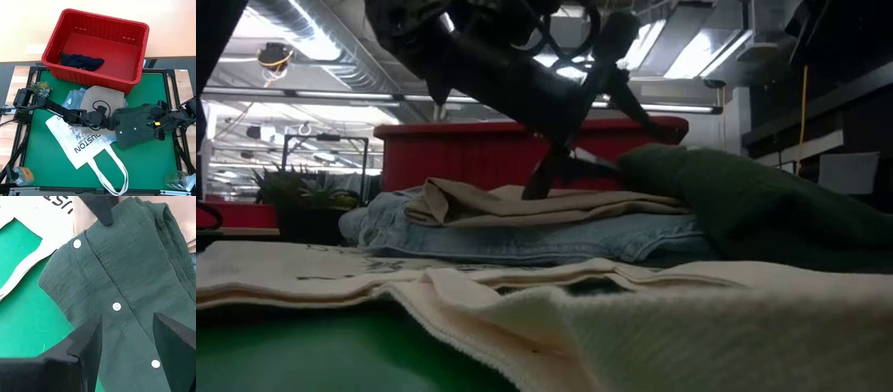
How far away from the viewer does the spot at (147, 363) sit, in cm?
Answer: 23.6 centimetres
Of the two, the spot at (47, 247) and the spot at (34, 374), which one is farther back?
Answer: the spot at (47, 247)
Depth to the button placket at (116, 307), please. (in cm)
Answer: 24.6 centimetres
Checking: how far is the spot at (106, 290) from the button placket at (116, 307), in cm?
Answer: 2.8 centimetres
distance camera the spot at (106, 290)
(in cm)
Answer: 24.2 centimetres
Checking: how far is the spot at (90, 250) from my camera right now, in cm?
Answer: 23.4 centimetres
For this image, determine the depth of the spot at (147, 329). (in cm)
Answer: 24.6 centimetres
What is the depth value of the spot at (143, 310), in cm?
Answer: 24.7 centimetres
